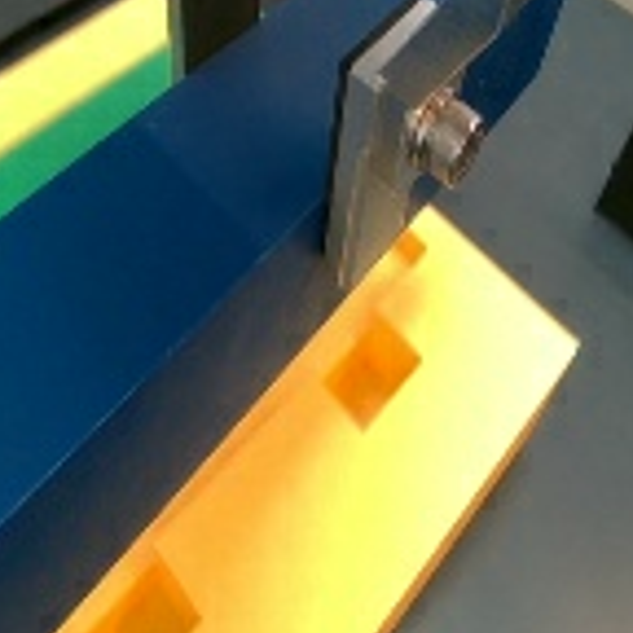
the board at <353, 600> distance from the spot at pixel <235, 72>: 12cm
distance from camera to the board at <353, 600>: 20cm
the spot at pixel <318, 46> camera range: 15cm
distance from camera to the spot at pixel <292, 10>: 15cm
which farther the spot at pixel <569, 490> or the spot at pixel <6, 472>: The spot at pixel <569, 490>
estimated depth of the spot at pixel <85, 384>: 10cm
